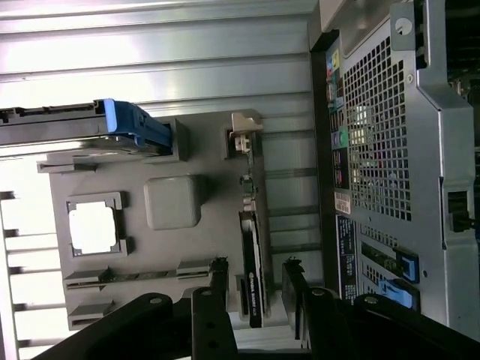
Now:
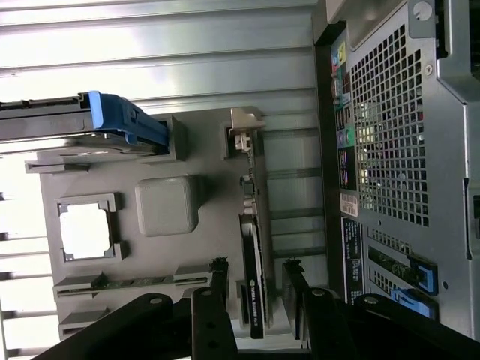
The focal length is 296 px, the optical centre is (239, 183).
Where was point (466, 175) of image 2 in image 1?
[441, 174]
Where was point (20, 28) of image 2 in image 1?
[31, 35]
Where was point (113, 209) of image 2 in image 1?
[119, 207]
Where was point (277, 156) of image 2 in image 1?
[275, 156]
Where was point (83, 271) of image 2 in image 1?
[90, 266]
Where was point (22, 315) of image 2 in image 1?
[31, 308]
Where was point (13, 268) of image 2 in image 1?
[23, 263]
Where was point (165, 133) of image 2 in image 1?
[169, 135]
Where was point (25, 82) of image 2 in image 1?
[36, 86]
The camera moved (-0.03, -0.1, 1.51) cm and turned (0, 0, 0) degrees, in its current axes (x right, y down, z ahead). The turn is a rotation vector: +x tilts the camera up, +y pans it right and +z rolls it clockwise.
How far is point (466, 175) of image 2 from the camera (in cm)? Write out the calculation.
In image 1: (441, 174)
Lens distortion: small
Corrected for the turn = (441, 174) rotated by (0, 0, 0) degrees = (441, 174)
Disparity in x = 441 - 466 = -25 px
Pixels from centre = 441 - 239 = 202 px
Depth = (focal length × move right - pixels from centre × move ahead) / disparity = (296 × (-0.03) - 202 × 1.51) / (-25) = (-8.88 - 305.02) / (-25) = -313.9 / (-25) = 12.6 cm
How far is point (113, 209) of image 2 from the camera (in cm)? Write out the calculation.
In image 1: (119, 207)
Lens distortion: small
Corrected for the turn = (119, 207) rotated by (0, 0, 0) degrees = (119, 207)
Disparity in x = 119 - 113 = 6 px, too small to triangulate
Depth ≈ 27.6 cm
